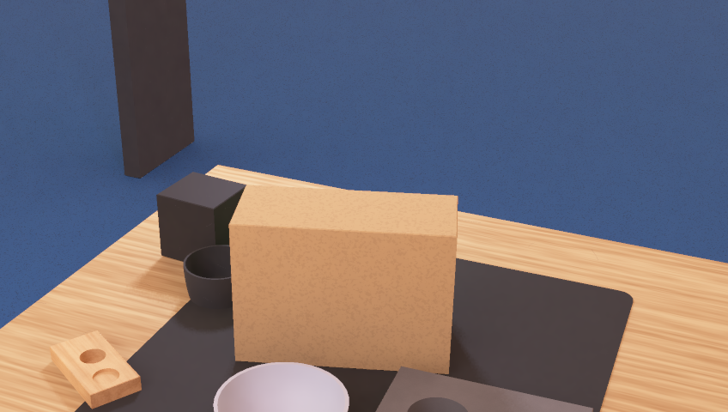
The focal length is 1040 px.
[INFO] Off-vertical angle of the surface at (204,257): 4 deg
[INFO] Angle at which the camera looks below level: 26 deg
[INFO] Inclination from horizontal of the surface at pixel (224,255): 86 deg
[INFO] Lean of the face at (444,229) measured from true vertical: 90 deg
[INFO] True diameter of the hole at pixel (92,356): 2.2cm
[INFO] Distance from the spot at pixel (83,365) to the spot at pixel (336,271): 22.9cm
